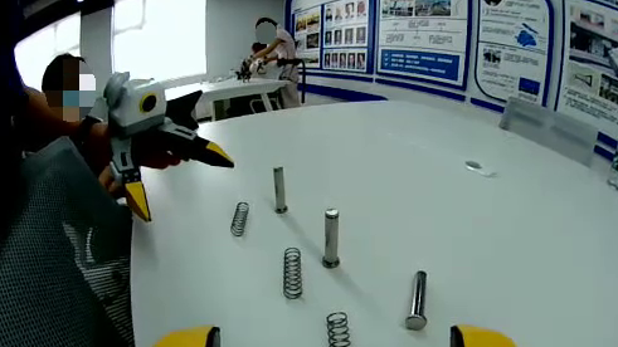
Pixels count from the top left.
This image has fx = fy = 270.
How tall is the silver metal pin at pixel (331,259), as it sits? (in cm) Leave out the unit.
5.9
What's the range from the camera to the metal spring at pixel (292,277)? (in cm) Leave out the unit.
23.5
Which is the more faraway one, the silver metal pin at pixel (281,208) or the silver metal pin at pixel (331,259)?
silver metal pin at pixel (281,208)
